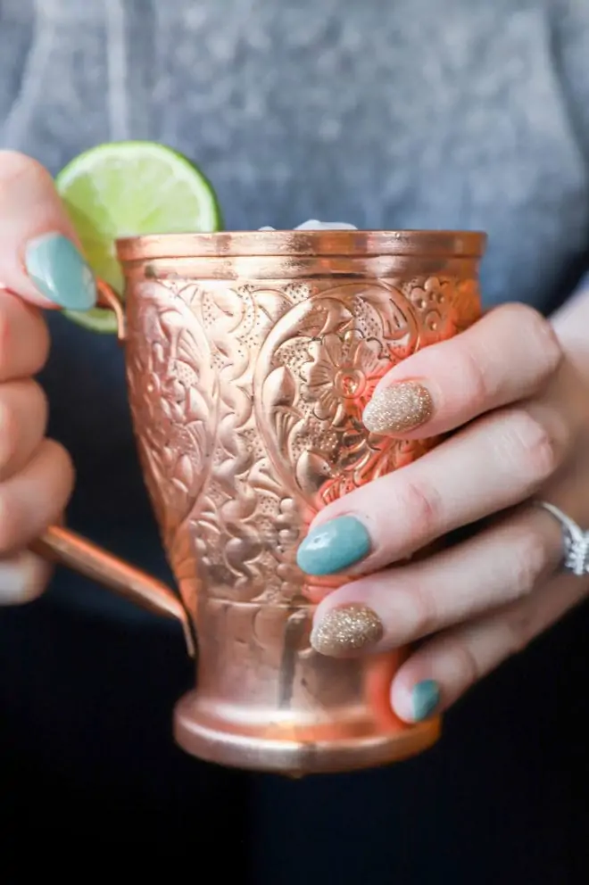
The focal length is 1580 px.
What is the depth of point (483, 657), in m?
0.401
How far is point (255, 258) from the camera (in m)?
0.339
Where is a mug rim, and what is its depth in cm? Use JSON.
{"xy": [303, 245], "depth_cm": 33.6}
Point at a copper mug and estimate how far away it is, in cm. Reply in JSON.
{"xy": [272, 467], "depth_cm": 35.1}
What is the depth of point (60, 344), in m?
0.492
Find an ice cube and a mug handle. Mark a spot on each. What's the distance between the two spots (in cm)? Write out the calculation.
Ice cube: at (320, 226), depth: about 37.1 cm
Mug handle: at (105, 561), depth: about 38.4 cm
Offset across the image: about 9.6 cm
Depth offset = 38.4 - 37.1 = 1.3 cm
Distance = sqrt(offset across the image^2 + depth offset^2) = sqrt(9.6^2 + 1.3^2) = 9.7 cm
